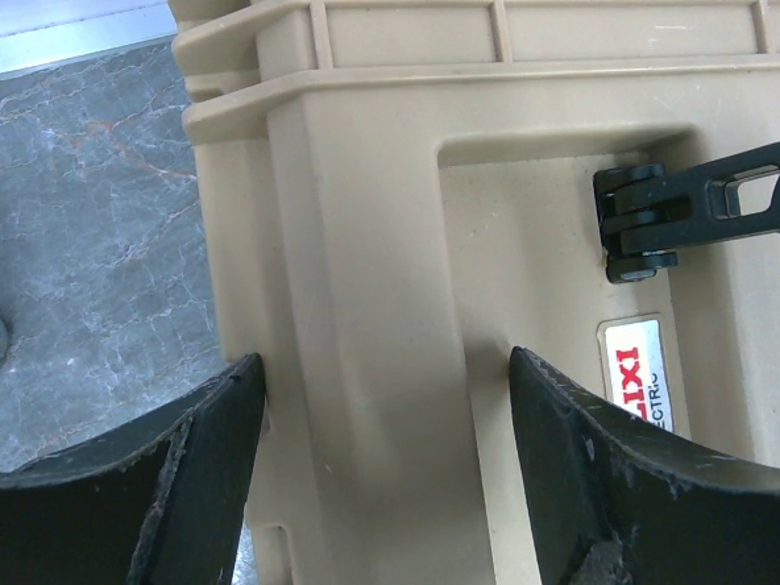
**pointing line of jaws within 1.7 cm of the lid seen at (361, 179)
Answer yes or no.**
no

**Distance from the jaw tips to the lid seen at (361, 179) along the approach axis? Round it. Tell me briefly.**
Close to 3 cm.

